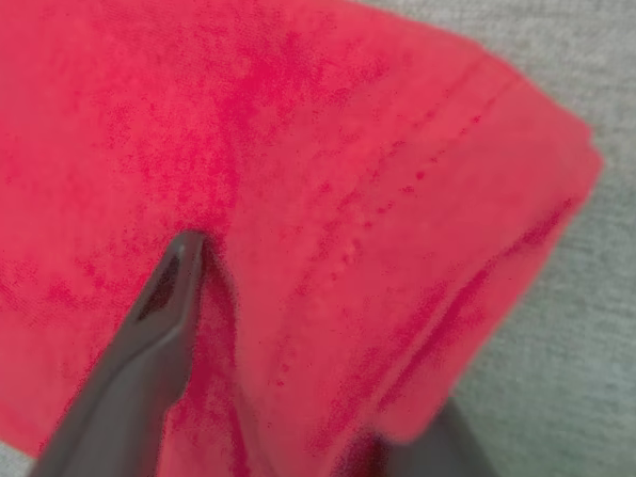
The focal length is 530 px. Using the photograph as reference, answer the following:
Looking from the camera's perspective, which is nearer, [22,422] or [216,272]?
[216,272]

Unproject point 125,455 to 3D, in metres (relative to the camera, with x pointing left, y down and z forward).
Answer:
(0.023, 0.026, 0.062)

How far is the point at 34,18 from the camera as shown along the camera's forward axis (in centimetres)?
10.6

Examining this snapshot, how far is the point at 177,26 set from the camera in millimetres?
96

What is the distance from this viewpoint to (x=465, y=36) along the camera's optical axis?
8.6 centimetres

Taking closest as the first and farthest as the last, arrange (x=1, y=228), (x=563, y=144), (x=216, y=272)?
1. (x=563, y=144)
2. (x=216, y=272)
3. (x=1, y=228)

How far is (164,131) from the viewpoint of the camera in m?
0.103

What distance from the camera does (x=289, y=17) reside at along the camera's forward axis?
8.8 centimetres

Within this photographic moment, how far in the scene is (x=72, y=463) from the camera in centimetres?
6.0

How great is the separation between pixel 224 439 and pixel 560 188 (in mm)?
76

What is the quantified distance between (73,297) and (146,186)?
0.034m

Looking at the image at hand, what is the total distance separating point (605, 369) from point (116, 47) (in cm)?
10.5

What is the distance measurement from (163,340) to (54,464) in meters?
0.022

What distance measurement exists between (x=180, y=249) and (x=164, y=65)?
0.037 meters

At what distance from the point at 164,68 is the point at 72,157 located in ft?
0.104

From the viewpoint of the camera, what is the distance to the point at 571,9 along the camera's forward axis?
8.1 cm

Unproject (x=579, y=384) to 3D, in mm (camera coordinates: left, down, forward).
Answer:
(-41, 23, 91)

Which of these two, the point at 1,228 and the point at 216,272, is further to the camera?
the point at 1,228

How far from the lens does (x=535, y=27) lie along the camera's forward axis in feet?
0.272

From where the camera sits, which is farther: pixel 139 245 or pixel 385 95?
pixel 139 245

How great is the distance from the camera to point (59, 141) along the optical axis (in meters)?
0.112

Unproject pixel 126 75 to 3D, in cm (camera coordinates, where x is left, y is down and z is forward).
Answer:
(4.0, -3.4, 10.3)

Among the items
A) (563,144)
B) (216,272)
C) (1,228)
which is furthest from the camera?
(1,228)
